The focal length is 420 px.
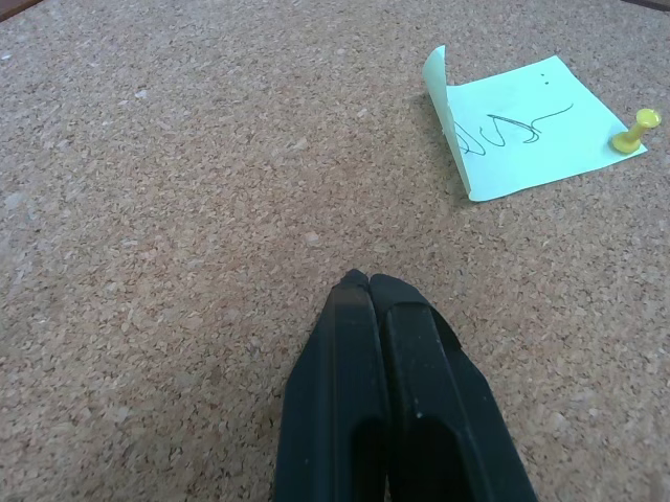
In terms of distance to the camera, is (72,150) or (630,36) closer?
(72,150)

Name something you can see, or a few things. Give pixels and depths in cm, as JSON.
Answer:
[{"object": "yellow pushpin", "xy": [634, 131], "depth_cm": 12.6}]

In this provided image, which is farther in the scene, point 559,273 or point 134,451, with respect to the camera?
point 559,273

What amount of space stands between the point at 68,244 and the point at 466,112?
0.132 metres

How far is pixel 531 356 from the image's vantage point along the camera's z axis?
3.89 inches

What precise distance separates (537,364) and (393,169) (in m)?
0.069

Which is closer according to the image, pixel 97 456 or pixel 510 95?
pixel 97 456

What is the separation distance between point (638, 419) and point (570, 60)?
13.7 cm

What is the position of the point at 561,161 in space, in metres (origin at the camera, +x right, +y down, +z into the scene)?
(0.074, -0.030, 0.132)

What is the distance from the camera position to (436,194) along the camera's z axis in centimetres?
12.4

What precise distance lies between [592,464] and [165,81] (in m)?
0.171

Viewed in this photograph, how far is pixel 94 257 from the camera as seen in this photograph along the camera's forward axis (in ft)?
0.360

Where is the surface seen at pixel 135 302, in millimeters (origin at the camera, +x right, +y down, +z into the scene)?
(-51, 13, 103)

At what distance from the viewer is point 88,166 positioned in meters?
0.126

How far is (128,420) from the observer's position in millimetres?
89

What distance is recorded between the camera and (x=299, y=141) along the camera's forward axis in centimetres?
13.4

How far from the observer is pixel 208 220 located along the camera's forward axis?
0.384 feet

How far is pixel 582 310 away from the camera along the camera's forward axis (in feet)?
0.346
